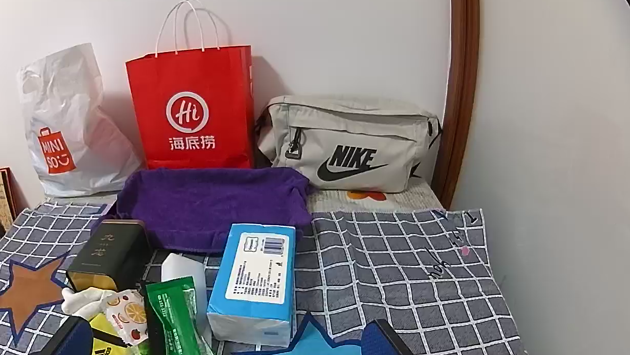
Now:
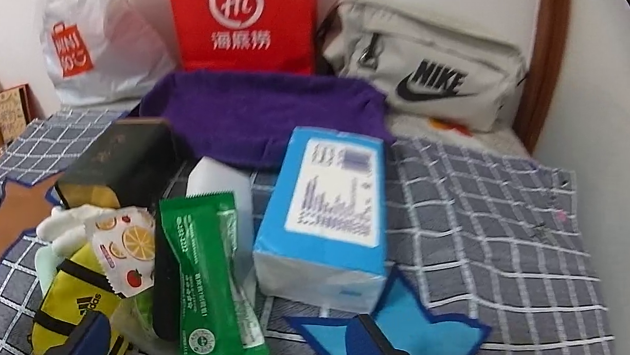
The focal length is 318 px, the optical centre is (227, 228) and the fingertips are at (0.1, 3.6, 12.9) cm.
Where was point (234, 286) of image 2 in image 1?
[197, 335]
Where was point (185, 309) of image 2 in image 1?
[169, 351]
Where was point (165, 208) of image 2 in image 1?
[150, 290]
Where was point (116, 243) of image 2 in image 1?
[122, 313]
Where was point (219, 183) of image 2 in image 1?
[182, 270]
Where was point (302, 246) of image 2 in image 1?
[237, 307]
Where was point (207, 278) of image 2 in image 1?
[180, 331]
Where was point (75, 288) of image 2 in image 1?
[93, 344]
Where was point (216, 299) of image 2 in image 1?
[187, 343]
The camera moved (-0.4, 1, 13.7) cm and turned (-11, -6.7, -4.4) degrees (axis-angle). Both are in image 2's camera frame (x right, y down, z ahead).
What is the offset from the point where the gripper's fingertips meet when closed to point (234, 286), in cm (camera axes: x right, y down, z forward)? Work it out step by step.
Match in image 1: (197, 335)
Lens distortion: too large to triangulate
Estimated depth ≈ 20.5 cm
Right of the camera = (x - centre x) × depth / focal length = (234 - 227) × 20.5 / 318 = 0.5 cm
Down from the camera = (y - centre y) × depth / focal length = (286 - 228) × 20.5 / 318 = 3.7 cm
Offset = (right, down, depth) - fingertips = (0.5, 3.7, 20.5) - (0.1, 3.6, 12.9) = (0.4, 0.1, 7.6) cm
Would closing now pinch that exact spot? no
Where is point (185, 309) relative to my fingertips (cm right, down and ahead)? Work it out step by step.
Match in image 1: (169, 351)
Lens distortion: too large to triangulate
Estimated depth ≈ 19.8 cm
Right of the camera ≈ -2.7 cm
Down from the camera ≈ 5.2 cm
Offset = (right, down, depth) - fingertips = (-2.7, 5.2, 19.8) - (0.1, 3.6, 12.9) = (-2.8, 1.6, 6.9) cm
Would closing now pinch that exact spot? no
